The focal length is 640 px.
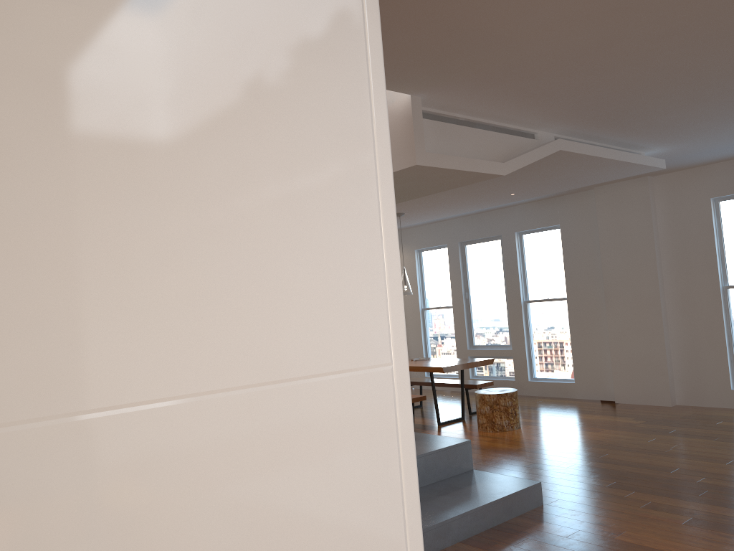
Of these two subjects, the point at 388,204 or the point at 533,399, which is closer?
the point at 388,204

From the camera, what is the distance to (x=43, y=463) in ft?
1.92

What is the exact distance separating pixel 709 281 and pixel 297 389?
7468mm

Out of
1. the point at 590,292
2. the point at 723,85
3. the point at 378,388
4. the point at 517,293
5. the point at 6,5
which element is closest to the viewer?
the point at 6,5

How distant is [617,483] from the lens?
4.61 m

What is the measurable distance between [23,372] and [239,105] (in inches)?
14.8

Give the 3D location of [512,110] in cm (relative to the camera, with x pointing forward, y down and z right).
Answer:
(446, -115, 102)

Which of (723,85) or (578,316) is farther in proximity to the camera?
(578,316)

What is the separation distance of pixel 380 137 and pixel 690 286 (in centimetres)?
738

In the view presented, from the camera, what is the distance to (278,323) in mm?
761

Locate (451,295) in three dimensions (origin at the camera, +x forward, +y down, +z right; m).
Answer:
(10.25, 0.32, 1.36)

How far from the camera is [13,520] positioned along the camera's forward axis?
57 centimetres

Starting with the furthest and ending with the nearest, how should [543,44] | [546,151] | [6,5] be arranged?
[546,151] → [543,44] → [6,5]

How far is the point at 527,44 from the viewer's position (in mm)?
3297

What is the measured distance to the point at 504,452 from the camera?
5.82 metres

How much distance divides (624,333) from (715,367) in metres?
1.05

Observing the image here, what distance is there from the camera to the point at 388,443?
86cm

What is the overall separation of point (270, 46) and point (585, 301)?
811 centimetres

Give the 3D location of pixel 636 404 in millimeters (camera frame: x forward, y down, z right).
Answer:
(7648, 1557, 3247)

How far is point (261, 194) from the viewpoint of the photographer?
763mm

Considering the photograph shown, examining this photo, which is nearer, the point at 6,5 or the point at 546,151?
the point at 6,5

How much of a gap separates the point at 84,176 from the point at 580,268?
327 inches

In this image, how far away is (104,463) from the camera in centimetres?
62
